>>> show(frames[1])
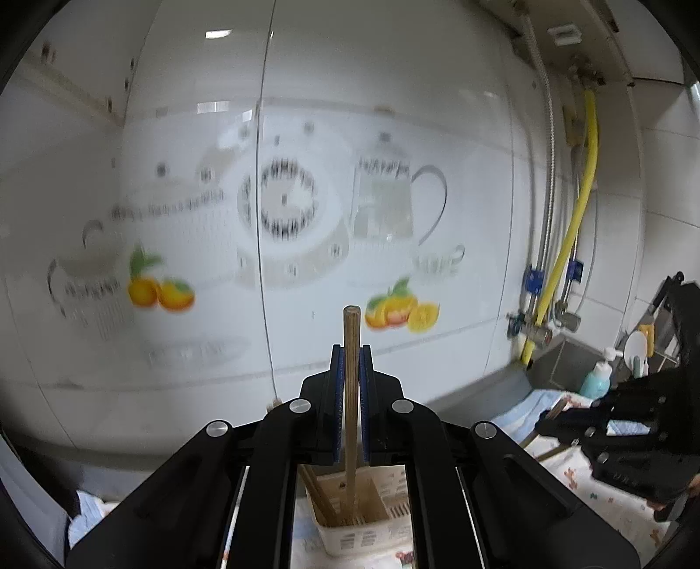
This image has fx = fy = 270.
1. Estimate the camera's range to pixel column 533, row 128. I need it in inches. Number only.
12.3
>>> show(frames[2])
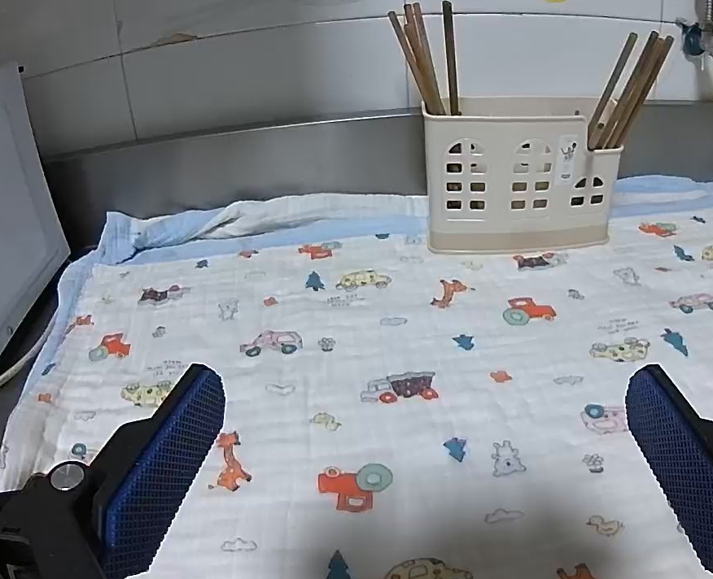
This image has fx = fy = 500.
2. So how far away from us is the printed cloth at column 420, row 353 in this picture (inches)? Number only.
15.2
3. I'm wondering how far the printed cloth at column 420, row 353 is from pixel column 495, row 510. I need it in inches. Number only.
5.8
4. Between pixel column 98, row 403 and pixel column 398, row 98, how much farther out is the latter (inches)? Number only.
7.0
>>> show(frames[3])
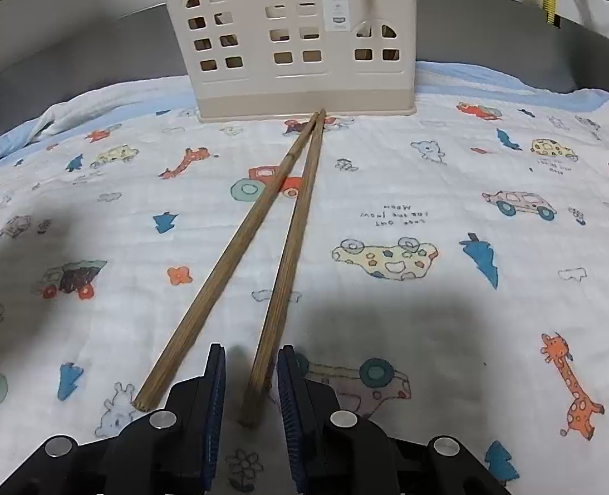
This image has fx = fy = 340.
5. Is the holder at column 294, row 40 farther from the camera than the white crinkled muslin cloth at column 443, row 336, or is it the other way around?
holder
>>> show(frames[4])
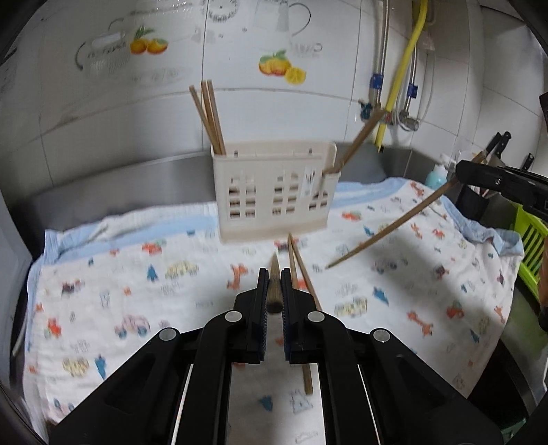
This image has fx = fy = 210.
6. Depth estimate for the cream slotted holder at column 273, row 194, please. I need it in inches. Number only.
11.7
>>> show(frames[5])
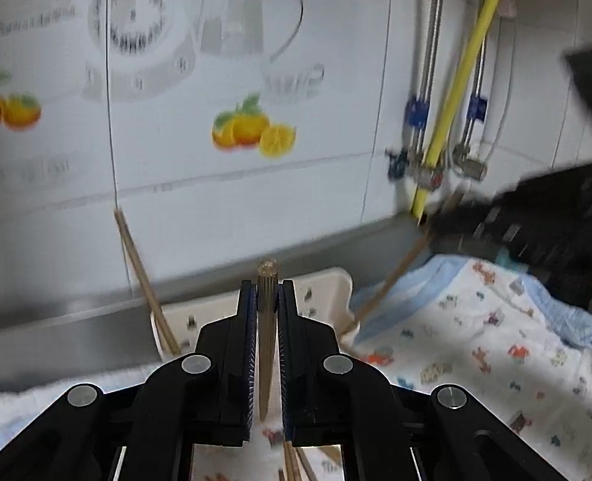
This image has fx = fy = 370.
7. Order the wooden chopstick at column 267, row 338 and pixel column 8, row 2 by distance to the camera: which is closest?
wooden chopstick at column 267, row 338
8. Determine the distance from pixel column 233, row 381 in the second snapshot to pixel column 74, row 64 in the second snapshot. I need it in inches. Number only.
16.8
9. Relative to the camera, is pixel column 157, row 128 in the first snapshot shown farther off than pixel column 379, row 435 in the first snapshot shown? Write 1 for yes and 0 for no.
1
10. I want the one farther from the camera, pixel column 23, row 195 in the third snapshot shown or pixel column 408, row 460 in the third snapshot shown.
pixel column 23, row 195 in the third snapshot shown
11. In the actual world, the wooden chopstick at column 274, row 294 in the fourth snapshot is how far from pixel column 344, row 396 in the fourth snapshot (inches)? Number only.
3.1
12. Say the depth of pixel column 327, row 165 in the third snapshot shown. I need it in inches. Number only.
8.5
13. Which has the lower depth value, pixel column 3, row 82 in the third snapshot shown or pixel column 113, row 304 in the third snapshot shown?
pixel column 113, row 304 in the third snapshot shown
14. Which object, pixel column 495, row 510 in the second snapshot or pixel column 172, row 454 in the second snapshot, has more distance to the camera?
pixel column 495, row 510 in the second snapshot
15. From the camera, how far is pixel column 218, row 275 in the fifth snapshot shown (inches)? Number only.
16.3
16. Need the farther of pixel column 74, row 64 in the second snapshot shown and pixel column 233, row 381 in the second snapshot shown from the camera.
pixel column 74, row 64 in the second snapshot shown
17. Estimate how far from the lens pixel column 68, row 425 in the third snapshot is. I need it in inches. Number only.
4.1
